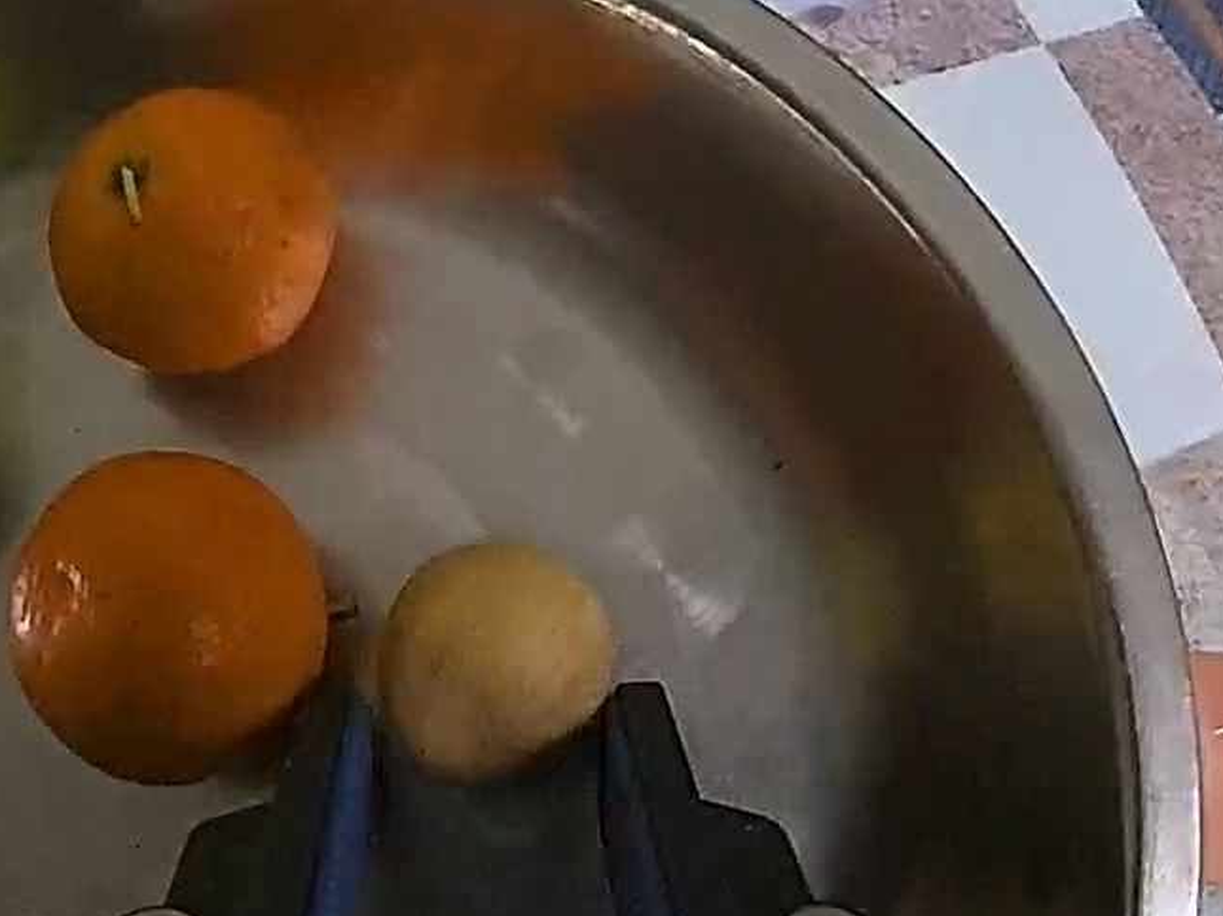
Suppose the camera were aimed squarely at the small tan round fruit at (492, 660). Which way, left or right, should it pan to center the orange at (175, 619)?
left
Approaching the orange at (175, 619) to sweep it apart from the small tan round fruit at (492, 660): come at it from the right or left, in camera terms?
right
